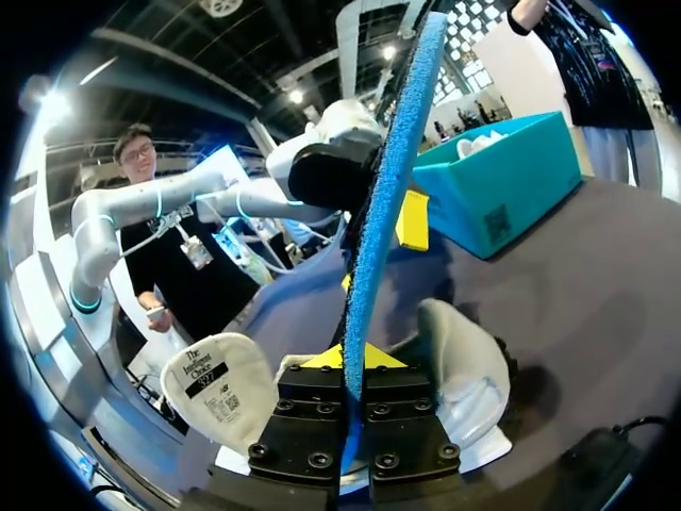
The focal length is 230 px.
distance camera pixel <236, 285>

~32.0in

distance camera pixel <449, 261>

~13.1in

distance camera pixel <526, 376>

~4.9in

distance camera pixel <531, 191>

~9.4in

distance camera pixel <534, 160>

~8.8in

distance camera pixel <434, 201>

~13.8in

